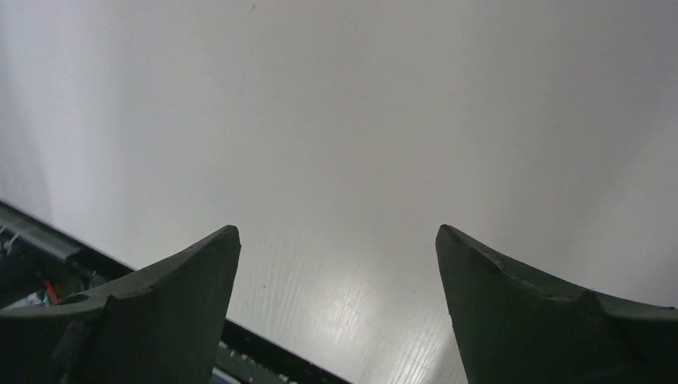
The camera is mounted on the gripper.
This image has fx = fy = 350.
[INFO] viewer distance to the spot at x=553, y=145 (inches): 8.8
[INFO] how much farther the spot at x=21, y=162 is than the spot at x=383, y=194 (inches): 6.0
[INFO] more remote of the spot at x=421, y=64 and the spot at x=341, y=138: spot at x=341, y=138
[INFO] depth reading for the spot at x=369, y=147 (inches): 10.6
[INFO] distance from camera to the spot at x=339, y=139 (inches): 10.8
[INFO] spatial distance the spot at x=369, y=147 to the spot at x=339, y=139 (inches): 1.0
